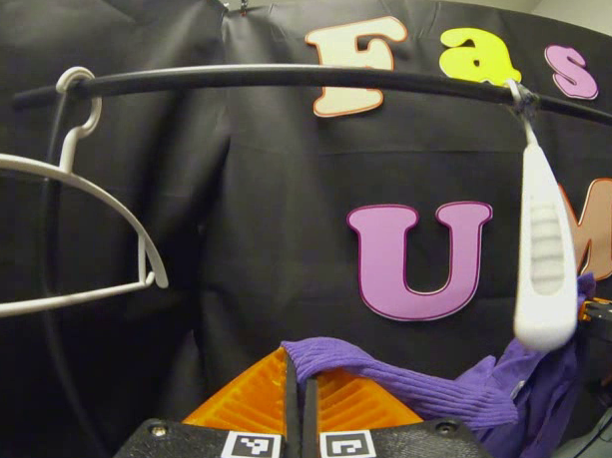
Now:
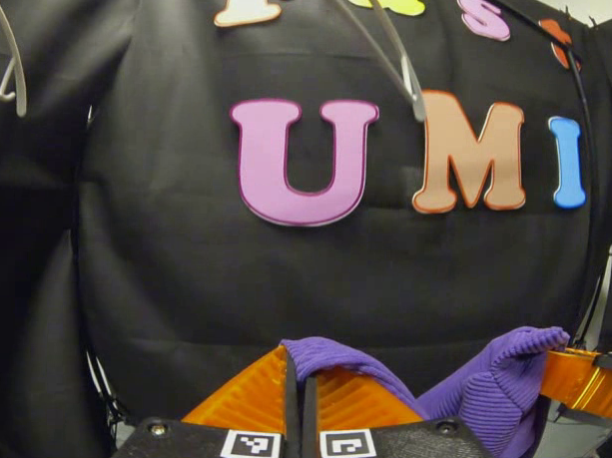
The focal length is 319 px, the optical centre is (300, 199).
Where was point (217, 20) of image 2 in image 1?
[316, 109]
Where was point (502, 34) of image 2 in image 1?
[591, 91]
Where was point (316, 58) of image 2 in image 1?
[427, 152]
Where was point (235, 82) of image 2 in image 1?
[346, 182]
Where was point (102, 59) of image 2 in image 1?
[205, 167]
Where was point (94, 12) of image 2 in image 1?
[182, 109]
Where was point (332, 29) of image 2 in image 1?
[440, 119]
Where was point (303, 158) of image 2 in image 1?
[419, 258]
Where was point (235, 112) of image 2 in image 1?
[351, 218]
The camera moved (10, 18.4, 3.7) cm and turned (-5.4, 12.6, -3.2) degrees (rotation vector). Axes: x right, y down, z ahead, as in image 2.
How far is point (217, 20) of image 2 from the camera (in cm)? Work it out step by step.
In image 1: (316, 109)
Lens distortion: too large to triangulate
Depth by eye ≈ 64.3 cm
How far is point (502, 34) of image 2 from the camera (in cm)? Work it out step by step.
In image 1: (591, 91)
Lens distortion: too large to triangulate
Depth by eye ≈ 71.3 cm
